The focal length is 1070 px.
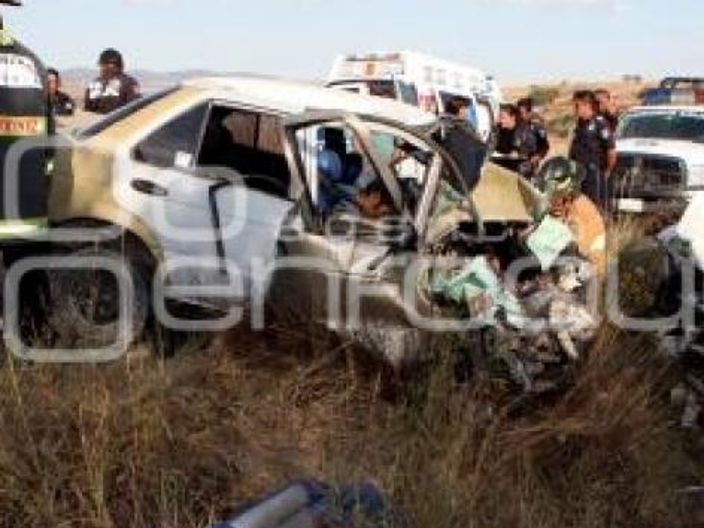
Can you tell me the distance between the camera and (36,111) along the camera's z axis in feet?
14.4

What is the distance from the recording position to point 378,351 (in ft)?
15.4

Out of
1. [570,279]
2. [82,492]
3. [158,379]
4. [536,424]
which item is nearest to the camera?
[82,492]

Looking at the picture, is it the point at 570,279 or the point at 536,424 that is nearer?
the point at 536,424

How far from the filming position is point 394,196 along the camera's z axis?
16.4ft

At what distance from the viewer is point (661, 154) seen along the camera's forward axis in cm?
1398

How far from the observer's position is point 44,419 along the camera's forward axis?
3285 mm

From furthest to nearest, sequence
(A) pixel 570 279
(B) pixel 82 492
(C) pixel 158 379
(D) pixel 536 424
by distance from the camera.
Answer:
(A) pixel 570 279 → (D) pixel 536 424 → (C) pixel 158 379 → (B) pixel 82 492

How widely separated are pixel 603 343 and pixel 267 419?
1.81 meters

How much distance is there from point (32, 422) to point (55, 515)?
38cm

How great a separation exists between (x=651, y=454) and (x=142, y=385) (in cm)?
219

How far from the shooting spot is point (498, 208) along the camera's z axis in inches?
232

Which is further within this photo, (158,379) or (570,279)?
(570,279)

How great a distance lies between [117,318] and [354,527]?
235 centimetres

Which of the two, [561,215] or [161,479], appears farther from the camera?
[561,215]

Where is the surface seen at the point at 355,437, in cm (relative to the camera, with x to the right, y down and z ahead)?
(1, 65, 404)

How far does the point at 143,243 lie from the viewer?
528cm

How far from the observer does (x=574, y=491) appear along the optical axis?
403cm

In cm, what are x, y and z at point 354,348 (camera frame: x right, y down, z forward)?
(1, 37, 471)

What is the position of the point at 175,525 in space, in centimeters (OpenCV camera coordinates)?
(-51, 76, 310)

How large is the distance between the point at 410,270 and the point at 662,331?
1502mm

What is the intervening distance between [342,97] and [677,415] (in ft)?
7.88

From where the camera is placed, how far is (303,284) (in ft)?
16.3
